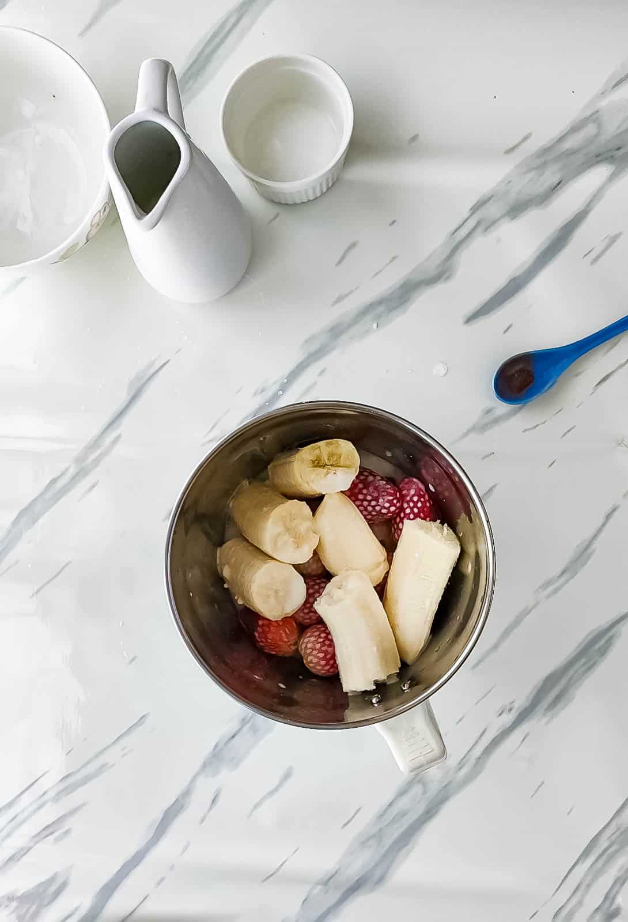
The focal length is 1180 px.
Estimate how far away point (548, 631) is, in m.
0.715
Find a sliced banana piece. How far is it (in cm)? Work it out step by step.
Position in the image: (419, 582)
Edges: (402, 657), (431, 523)
Apparent size = √((431 − 402)² + (657 − 523)²) = 137 px
Real size ≈ 7.6 cm
Depth = focal length × real size ÷ apparent size = 1180 × 7.6 ÷ 137 = 65.5 cm
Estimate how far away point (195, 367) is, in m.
0.723
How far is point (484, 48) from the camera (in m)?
0.728
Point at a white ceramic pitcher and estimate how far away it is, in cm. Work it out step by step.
Position in the image: (173, 196)
Edges: (142, 64), (208, 299)
Apparent size = √((208 − 142)² + (299 − 64)²) = 244 px
Real size ≈ 13.3 cm
Depth = focal length × real size ÷ apparent size = 1180 × 13.3 ÷ 244 = 64.3 cm
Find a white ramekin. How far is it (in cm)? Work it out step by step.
Position in the image: (288, 127)
Edges: (283, 55), (292, 204)
Apparent size = √((292 − 283)² + (204 − 55)²) = 149 px
Real size ≈ 9.1 cm
Depth = focal length × real size ÷ apparent size = 1180 × 9.1 ÷ 149 = 72.1 cm
